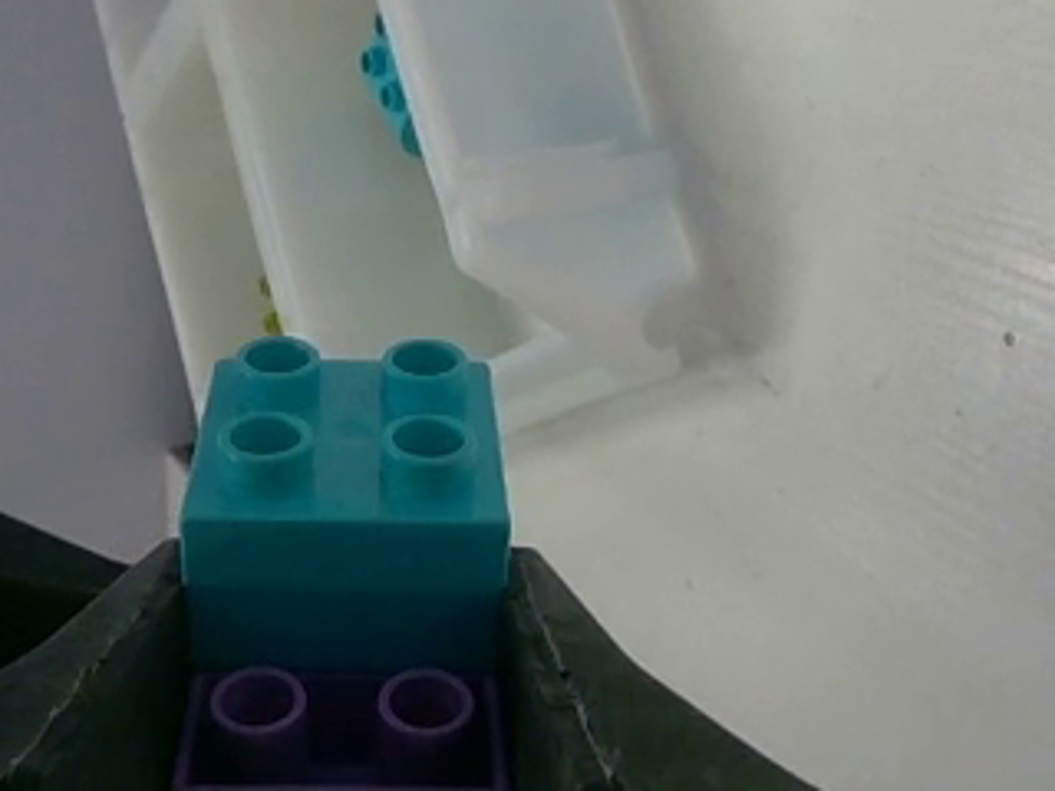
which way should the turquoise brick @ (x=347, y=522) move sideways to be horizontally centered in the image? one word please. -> right
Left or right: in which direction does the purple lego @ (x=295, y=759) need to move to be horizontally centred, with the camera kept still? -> right
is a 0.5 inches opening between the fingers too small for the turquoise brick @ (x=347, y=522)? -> yes
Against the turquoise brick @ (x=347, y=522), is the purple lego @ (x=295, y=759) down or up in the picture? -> down
